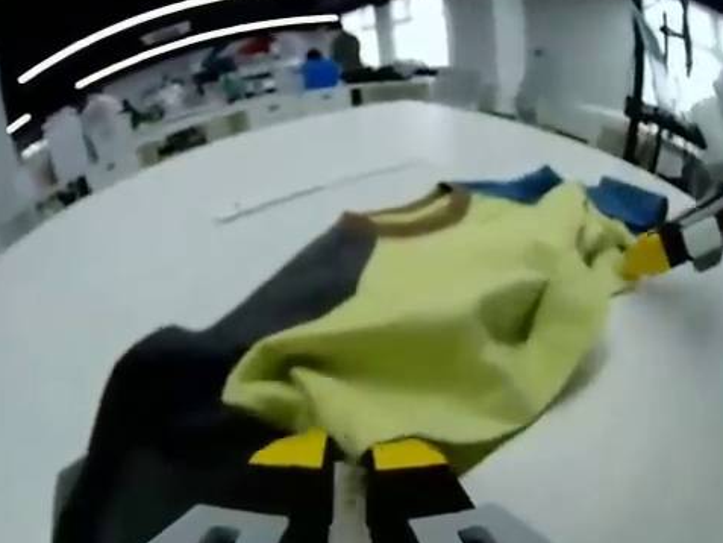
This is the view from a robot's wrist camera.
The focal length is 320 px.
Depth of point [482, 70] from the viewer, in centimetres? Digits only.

333.7

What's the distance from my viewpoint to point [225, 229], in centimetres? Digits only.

31.3

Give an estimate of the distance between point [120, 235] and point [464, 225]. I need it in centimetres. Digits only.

43.2

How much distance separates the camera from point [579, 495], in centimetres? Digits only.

8.9

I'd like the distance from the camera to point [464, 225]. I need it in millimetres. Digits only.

263

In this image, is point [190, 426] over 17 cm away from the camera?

no

